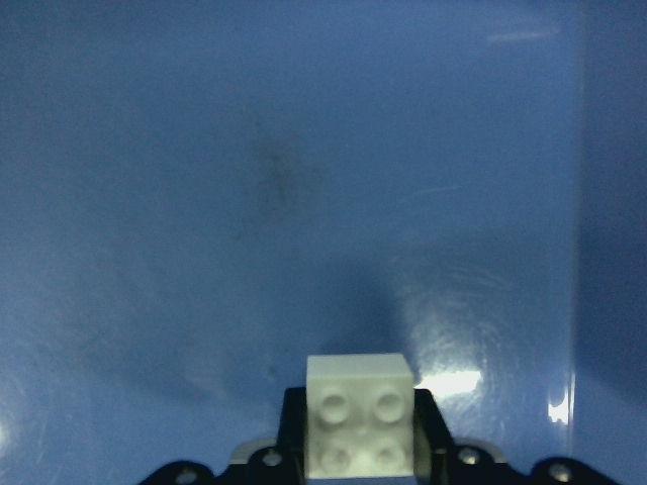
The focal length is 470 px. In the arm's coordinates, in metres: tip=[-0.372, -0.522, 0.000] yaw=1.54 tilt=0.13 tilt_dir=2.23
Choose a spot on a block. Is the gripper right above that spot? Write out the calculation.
Block: at (358, 393)
Spot straight below the gripper: (362, 412)
Error right in the picture ≈ -0.004 m
Error up in the picture ≈ 0.014 m
Picture right, in the arm's axes = (cos(yaw), sin(yaw)) = (cos(1.54), sin(1.54)) = (0.031, 1.000)
Picture up, in the arm's axes = (-sin(yaw), cos(yaw)) = (-1.000, 0.031)
Move = error right × picture right + error up × picture up = -0.004 × (0.031, 1.000) + 0.014 × (-1.000, 0.031) = (-0.014, -0.004) m
Goal = tip + move = (-0.372, -0.522) + (-0.014, -0.004) = (-0.386, -0.526) m
Length of the move = √((-0.014)² + (-0.004)²) = 0.015 m
Lined up (within 0.02 m)? 0.015 < 0.02, so yes
